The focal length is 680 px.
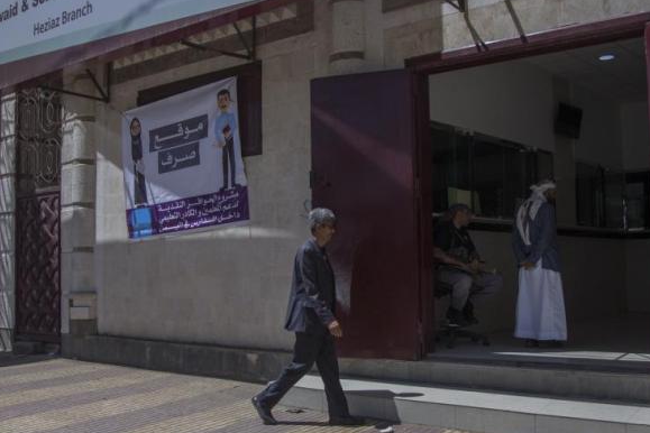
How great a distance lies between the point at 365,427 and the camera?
5.81 meters

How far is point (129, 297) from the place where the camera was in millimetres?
9717

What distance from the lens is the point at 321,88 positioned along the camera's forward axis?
7.29 meters

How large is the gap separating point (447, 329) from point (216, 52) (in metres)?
4.37

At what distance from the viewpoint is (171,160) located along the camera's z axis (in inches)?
359

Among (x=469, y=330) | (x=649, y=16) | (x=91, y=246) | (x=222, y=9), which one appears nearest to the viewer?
(x=649, y=16)

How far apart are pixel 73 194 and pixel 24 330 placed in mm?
2742

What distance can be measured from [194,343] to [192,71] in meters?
3.58

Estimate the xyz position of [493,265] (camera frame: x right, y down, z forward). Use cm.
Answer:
(229, 67, 921)

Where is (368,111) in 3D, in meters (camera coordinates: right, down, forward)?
(0.45, -1.07, 6.97)

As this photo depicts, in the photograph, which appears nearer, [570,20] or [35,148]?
[570,20]

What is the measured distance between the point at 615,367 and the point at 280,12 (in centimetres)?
530

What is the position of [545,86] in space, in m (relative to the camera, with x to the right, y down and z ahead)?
(3.34, -1.96, 10.38)

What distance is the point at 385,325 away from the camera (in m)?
6.77

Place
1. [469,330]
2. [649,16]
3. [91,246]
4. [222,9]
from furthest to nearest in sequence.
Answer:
[91,246] → [469,330] → [222,9] → [649,16]

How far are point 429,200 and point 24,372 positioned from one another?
6.08 metres

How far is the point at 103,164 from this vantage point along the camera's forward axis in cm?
1020

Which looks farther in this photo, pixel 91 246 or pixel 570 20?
pixel 91 246

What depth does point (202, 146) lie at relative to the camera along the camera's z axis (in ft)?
28.5

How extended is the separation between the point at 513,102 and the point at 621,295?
14.1 feet

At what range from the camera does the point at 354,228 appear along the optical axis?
275 inches

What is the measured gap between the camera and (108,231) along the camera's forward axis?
33.1 feet

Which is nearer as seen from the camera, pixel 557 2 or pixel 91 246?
pixel 557 2
